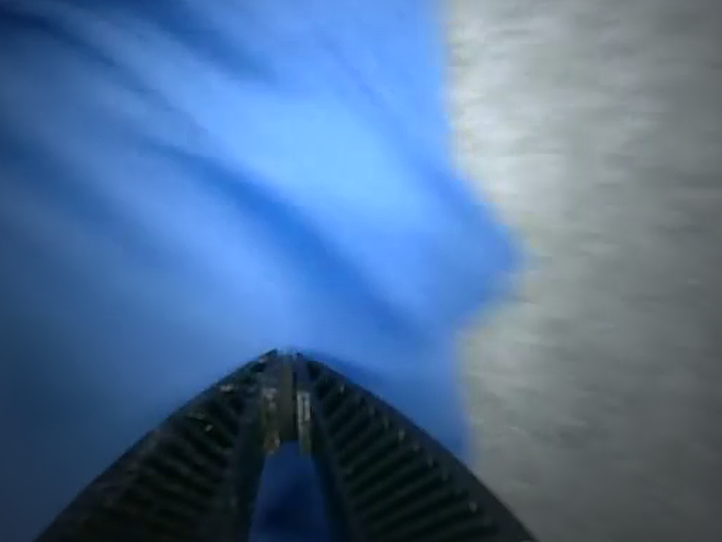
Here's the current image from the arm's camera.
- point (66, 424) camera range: 0.131 meters
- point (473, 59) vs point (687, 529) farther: point (687, 529)
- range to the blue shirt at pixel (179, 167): 0.124 meters
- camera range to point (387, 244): 0.132 meters
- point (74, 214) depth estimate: 0.123 meters
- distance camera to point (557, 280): 0.146 meters
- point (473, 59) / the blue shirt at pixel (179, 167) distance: 0.062 meters
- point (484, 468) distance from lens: 0.162 meters
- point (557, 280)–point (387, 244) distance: 0.042 meters
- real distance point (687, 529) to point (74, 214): 0.179 meters
